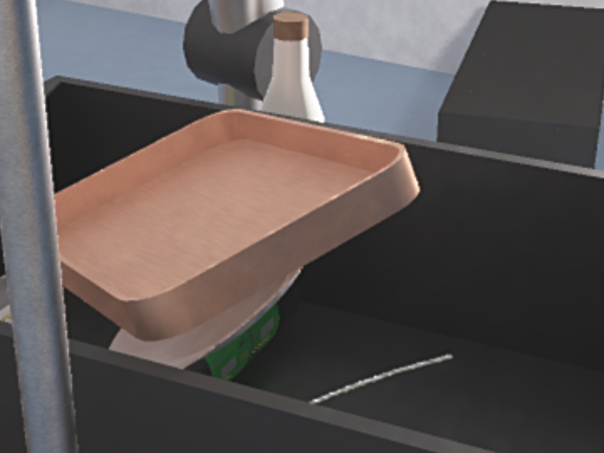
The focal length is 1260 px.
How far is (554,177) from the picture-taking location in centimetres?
96.7

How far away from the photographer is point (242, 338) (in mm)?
956

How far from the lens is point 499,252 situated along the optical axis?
1013 mm

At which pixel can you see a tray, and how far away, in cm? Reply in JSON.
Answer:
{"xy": [218, 212], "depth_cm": 88.3}

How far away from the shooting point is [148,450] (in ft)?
2.362

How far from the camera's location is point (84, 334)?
3.483ft

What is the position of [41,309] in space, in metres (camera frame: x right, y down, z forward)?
(-0.119, 0.038, 0.571)

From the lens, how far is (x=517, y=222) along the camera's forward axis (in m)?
0.995

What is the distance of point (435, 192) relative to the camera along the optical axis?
101.6cm

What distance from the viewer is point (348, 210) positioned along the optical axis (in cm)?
75.7
